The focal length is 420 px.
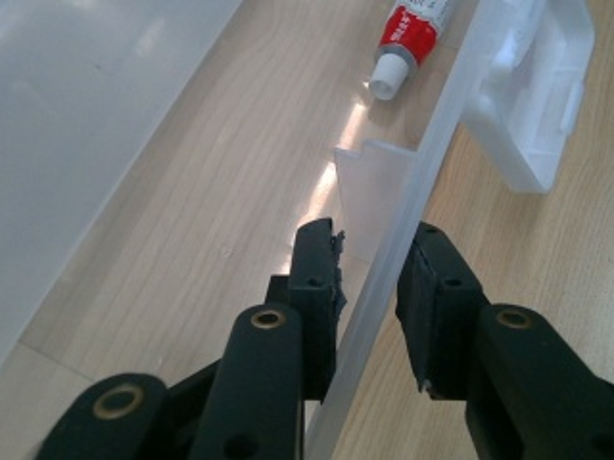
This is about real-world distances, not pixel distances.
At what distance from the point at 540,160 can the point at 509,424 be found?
9.2 centimetres

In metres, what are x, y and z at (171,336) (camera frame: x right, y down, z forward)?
(-0.058, 0.046, 0.181)

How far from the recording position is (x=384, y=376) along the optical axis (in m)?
0.167

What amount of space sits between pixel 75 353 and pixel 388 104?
183 millimetres

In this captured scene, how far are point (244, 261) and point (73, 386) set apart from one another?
3.48 inches

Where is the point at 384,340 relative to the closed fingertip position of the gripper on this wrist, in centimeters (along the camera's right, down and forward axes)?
(1.8, 3.8, 5.8)

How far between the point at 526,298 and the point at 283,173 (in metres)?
0.120

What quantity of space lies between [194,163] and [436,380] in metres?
0.163

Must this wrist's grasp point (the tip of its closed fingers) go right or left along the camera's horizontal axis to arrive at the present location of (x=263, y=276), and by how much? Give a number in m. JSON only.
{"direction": "left", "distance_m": 0.033}

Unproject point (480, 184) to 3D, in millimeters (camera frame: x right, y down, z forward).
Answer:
(79, -21, 186)

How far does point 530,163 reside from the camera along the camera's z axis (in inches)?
4.81

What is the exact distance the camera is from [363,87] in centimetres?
20.9

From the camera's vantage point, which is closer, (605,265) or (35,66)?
(605,265)

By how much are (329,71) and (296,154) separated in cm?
5.0

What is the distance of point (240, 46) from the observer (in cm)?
22.6

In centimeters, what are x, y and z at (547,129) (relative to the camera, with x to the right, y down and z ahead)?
(7.8, -3.3, 13.1)

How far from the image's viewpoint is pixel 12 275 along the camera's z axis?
0.200m

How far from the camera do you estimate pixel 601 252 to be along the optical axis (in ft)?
0.559

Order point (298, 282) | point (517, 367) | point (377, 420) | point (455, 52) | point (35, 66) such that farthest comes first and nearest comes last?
point (35, 66)
point (455, 52)
point (377, 420)
point (298, 282)
point (517, 367)

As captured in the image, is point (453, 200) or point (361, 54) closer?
point (453, 200)

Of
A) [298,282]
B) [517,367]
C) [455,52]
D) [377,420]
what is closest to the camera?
[517,367]

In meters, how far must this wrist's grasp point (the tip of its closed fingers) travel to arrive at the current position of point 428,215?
0.083

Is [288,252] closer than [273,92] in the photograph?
Yes

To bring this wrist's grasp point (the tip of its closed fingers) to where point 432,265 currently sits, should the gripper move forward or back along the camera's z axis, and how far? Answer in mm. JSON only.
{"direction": "back", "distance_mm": 32}

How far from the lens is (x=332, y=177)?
19.5 centimetres

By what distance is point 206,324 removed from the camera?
18.1 cm

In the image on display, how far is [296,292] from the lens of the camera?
0.255 feet
